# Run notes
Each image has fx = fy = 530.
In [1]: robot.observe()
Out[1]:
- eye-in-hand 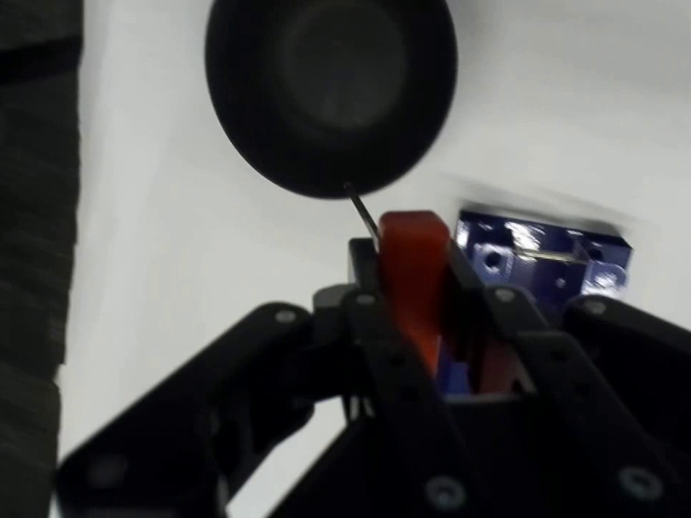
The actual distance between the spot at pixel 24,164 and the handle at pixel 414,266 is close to 68.6 inches.
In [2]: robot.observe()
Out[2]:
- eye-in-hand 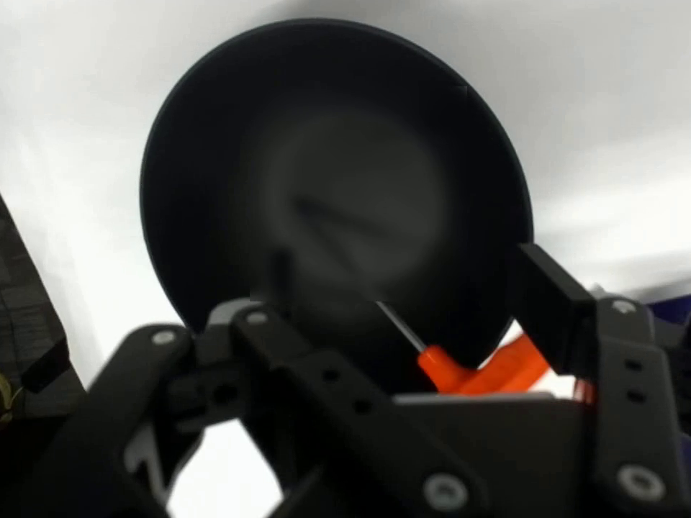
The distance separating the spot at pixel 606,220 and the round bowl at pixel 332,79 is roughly 6.2 inches.
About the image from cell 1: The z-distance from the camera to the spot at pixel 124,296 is 22.3 inches.
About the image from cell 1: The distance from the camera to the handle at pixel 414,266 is 5.9 inches.
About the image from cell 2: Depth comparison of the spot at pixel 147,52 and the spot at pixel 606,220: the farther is the spot at pixel 147,52.
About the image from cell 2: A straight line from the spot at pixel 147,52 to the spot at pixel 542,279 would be 11.9 inches long.
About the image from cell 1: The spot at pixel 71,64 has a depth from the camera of 56.5 inches.
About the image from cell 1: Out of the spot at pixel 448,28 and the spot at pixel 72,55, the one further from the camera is the spot at pixel 72,55.
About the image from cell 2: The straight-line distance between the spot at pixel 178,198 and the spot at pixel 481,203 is 6.5 inches.
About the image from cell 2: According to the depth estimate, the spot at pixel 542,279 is 5.8 inches from the camera.
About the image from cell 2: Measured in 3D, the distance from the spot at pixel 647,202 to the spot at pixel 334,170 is 6.4 inches.
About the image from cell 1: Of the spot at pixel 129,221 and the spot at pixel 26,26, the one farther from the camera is the spot at pixel 26,26.
